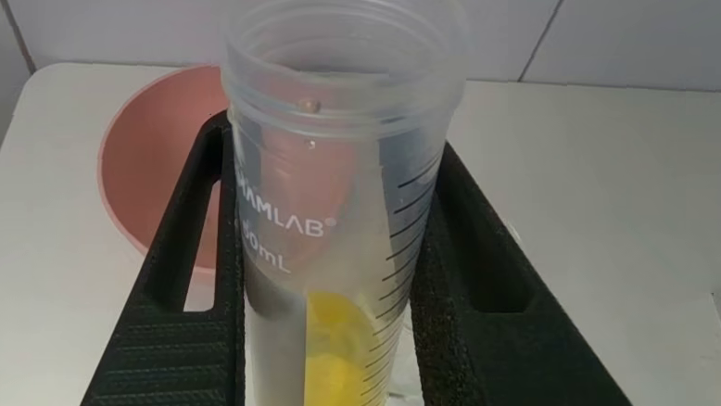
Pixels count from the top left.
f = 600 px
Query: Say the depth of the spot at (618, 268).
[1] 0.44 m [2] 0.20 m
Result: 1
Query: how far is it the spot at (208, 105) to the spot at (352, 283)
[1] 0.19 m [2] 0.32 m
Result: 2
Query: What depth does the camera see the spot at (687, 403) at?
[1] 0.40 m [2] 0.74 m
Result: 1
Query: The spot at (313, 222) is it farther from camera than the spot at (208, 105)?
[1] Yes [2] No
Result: 2
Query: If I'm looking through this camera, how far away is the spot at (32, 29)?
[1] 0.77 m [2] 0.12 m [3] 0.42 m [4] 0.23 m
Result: 3
